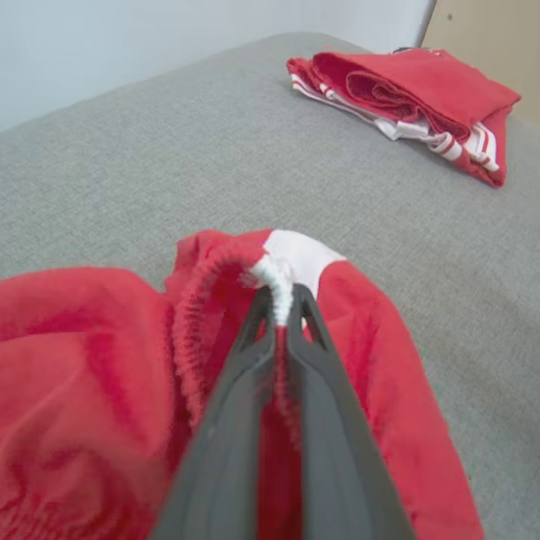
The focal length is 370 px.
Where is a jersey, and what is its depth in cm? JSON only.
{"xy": [420, 98], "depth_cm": 26.6}
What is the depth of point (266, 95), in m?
0.31
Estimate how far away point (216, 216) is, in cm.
20.6
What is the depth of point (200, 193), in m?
0.22
